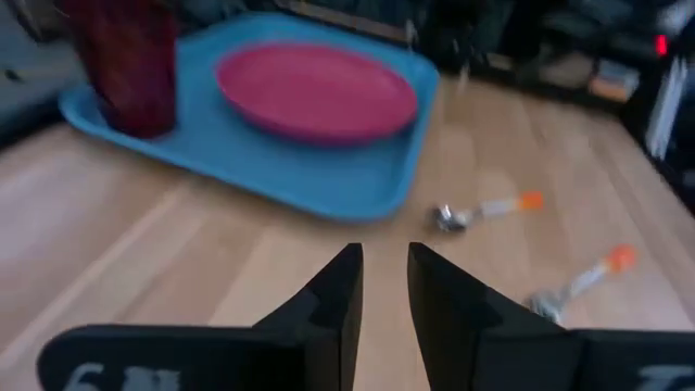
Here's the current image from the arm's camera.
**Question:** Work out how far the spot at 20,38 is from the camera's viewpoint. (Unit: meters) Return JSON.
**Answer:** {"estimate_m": 2.380}

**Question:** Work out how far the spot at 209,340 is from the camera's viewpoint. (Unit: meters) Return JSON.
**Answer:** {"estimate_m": 0.035}

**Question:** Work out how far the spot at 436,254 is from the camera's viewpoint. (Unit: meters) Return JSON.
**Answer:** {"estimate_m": 0.097}

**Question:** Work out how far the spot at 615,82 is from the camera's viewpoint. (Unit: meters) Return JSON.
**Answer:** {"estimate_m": 0.725}

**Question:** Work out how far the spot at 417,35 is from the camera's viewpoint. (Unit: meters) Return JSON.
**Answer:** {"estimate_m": 0.653}

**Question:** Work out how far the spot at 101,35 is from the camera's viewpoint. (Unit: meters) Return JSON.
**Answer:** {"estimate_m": 0.281}

